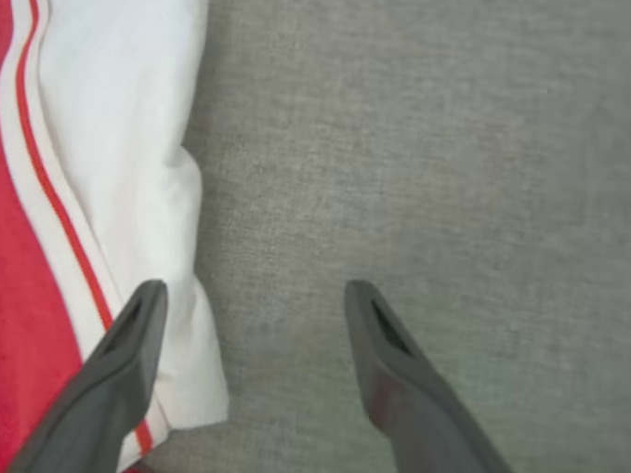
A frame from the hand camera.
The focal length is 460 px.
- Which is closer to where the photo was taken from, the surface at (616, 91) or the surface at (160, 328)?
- It's the surface at (160, 328).
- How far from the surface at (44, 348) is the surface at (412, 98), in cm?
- ~13.1 cm
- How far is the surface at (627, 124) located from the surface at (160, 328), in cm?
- About 14.5 cm.
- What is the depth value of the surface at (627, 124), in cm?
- I'd estimate 14.7 cm.
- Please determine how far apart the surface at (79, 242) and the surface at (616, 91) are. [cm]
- Approximately 16.4 cm.
